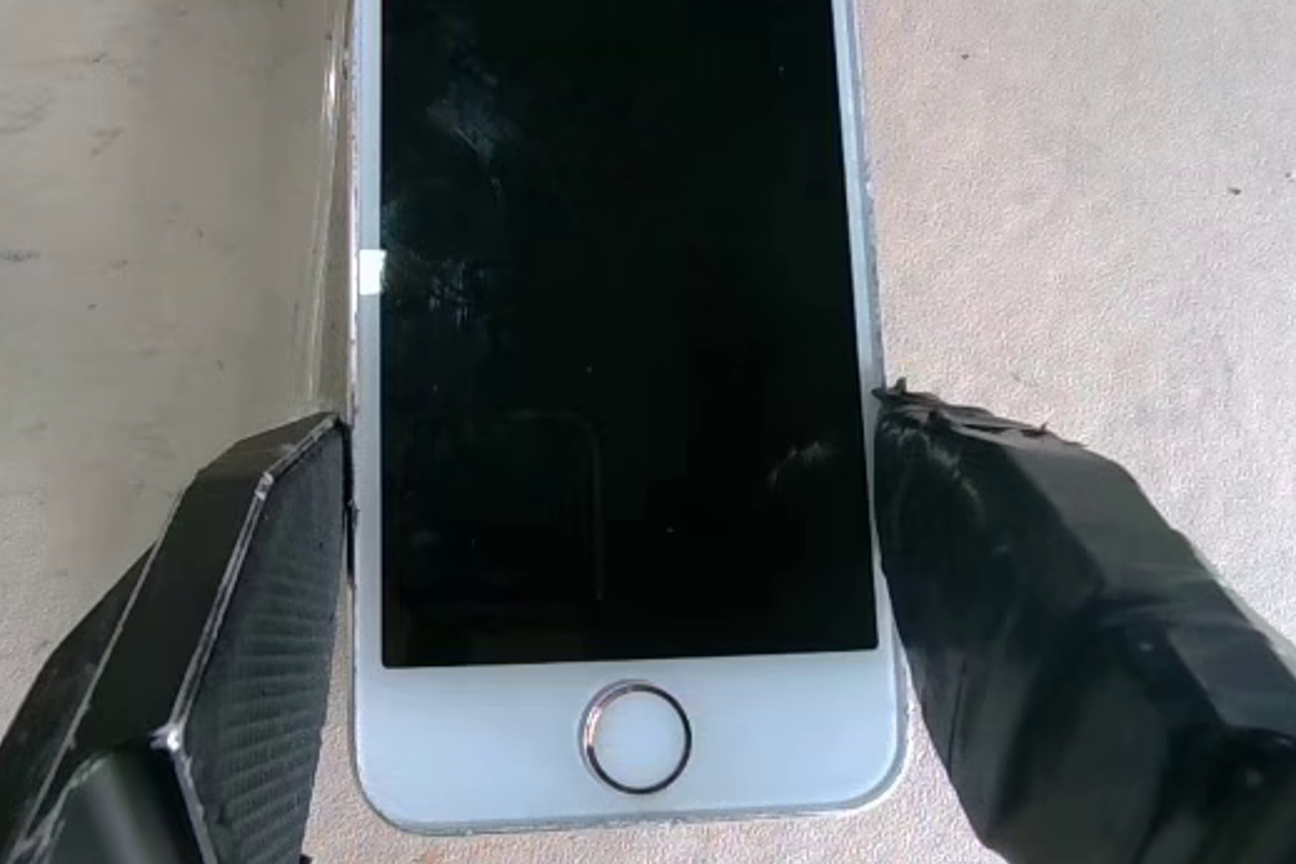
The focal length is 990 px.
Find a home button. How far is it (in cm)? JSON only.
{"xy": [635, 722], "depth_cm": 9.3}
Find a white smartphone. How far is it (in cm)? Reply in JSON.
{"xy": [623, 620], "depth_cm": 9.4}
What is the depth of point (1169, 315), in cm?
12.8
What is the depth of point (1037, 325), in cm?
12.5
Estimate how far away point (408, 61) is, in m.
0.11
